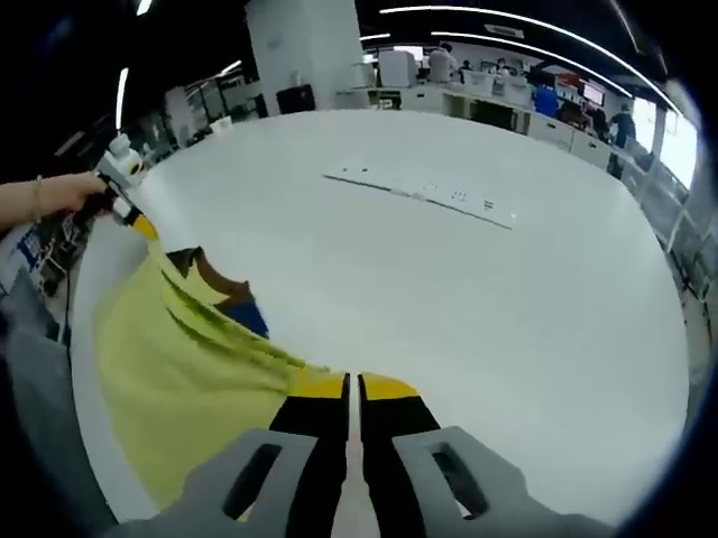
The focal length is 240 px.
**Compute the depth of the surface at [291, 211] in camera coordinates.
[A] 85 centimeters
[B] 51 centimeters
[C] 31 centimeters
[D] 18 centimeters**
C

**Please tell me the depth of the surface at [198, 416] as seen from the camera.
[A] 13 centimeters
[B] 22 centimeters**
A

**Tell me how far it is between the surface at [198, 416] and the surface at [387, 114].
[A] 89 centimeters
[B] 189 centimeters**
A

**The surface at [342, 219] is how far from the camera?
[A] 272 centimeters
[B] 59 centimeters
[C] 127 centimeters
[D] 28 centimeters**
D

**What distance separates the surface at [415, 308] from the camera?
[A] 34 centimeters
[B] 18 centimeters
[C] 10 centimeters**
B

